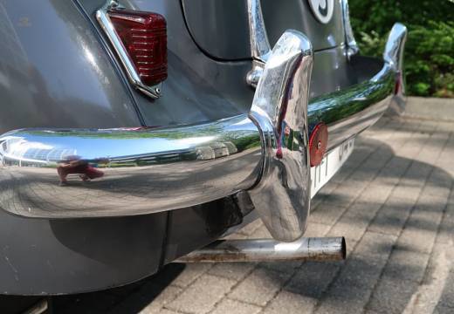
(1) What is the depth value of the paving stone at (259,286) in centimetres?
Solution: 177 cm
(2) Checking: how far is the license plate from my camera right now in centimetres?
Solution: 172 cm
(3) Of the spot at (160,71) and the spot at (304,23), which has the smaller depth?
Solution: The spot at (160,71)
(4) What is the depth value of the red tail light lens at (143,42) in centimetres?
Solution: 128 cm
(5) Compare the chrome exhaust pipe with the spot at (120,194): which one is closer to the camera?
Solution: The spot at (120,194)
